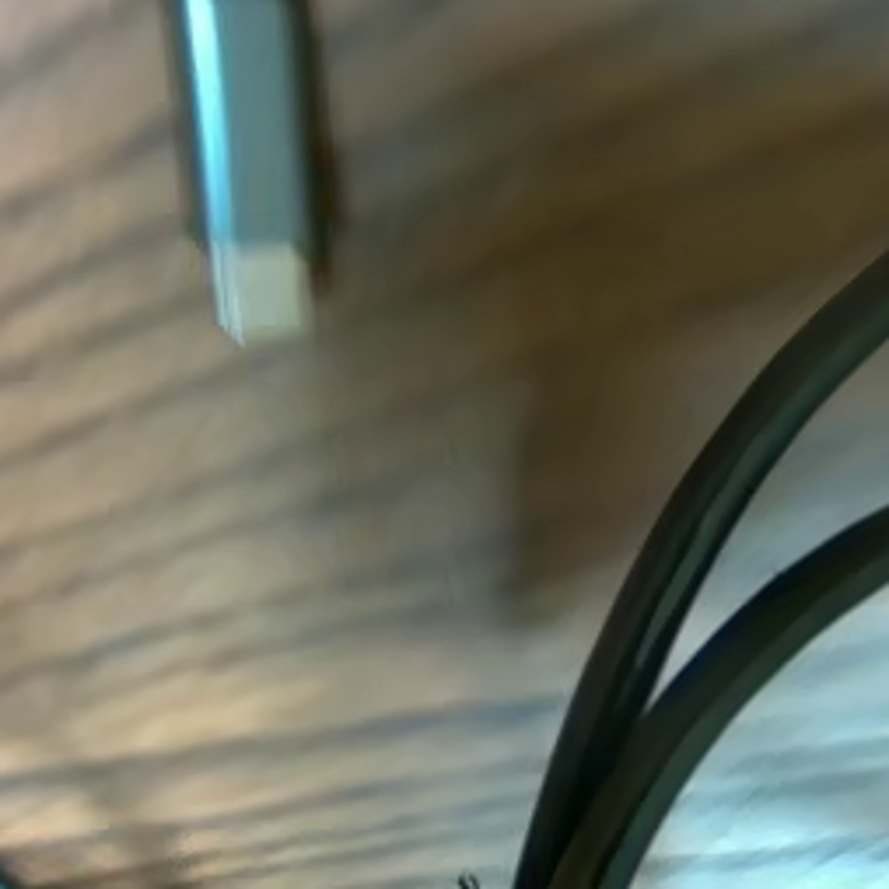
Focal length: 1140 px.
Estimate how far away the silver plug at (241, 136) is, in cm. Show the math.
Physical span ~ 1.1 cm
Endpoints: (189, 142), (315, 129)
Span in pixels = sqrt((315 - 189)**2 + (142 - 129)**2) = 127 px
Depth = focal length * physical span / span in pixels = 1140 * 1.1 / 127 = 9.9 cm
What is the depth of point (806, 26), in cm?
9.3
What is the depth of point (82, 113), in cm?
10.3
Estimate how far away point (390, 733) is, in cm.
12.6
